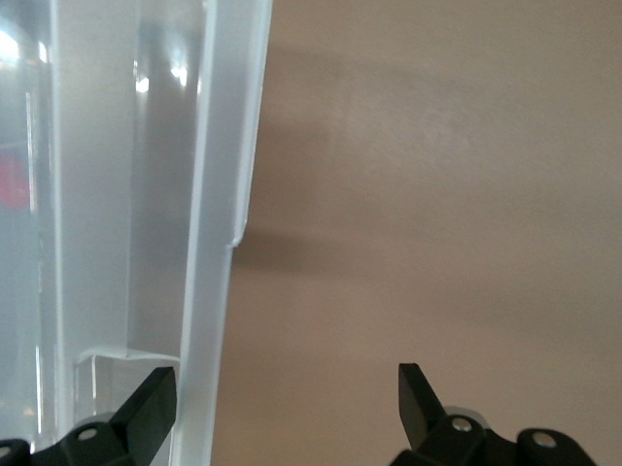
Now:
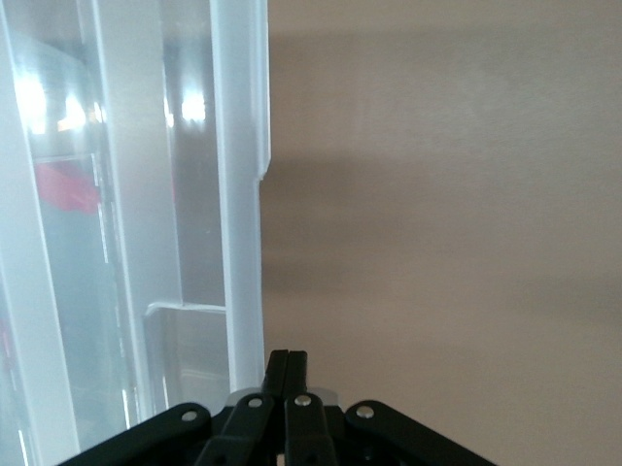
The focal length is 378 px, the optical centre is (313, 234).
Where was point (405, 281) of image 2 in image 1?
[347, 309]
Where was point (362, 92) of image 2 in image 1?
[333, 125]
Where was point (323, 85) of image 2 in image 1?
[294, 111]
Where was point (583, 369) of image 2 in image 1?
[484, 395]
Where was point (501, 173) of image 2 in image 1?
[446, 222]
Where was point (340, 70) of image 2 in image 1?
[314, 99]
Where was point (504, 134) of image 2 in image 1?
[455, 188]
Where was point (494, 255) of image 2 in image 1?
[429, 294]
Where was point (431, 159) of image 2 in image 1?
[388, 200]
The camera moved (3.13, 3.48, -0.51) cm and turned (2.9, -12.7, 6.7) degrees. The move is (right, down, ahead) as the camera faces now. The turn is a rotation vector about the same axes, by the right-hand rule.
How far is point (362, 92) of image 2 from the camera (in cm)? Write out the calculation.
In image 1: (333, 125)
Lens distortion: small
With the camera's turn undone = (333, 125) rotated by (-2.9, 12.7, -6.7) degrees = (406, 136)
Disparity in x = 406 − 362 = 44 px
Pixels from centre = 406 − 313 = 93 px
Depth = (focal length × move right − pixels from centre × move ahead) ÷ disparity = (378 × 3.13 − 93 × (-0.51)) ÷ 44 = (1183.14 − (-47.43)) ÷ 44 = 1230.57 ÷ 44 = 28.0 cm
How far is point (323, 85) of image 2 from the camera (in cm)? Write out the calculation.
In image 1: (294, 111)
Lens distortion: small
With the camera's turn undone = (294, 111) rotated by (-2.9, 12.7, -6.7) degrees = (365, 129)
Disparity in y = 129 − 85 = 44 px
Pixels from centre = 129 − 234 = -105 px
Depth = (focal length × move down − pixels from centre × move ahead) ÷ disparity = (378 × 3.48 − (-105) × (-0.51)) ÷ 44 = (1315.44 − 53.55) ÷ 44 = 1261.89 ÷ 44 = 28.7 cm
